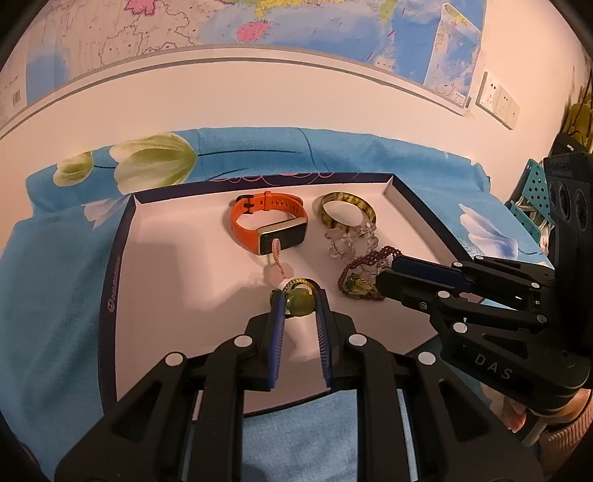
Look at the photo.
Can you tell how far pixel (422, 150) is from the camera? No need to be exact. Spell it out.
three hundred fifty-seven millimetres
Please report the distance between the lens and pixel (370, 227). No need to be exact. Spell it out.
two hundred thirteen millimetres
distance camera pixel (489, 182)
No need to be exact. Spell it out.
four hundred eighty millimetres
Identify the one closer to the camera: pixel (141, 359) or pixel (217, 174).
pixel (141, 359)
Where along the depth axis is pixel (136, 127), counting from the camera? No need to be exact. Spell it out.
two hundred fourteen millimetres
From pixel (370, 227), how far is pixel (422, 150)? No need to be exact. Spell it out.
two hundred sixty-five millimetres
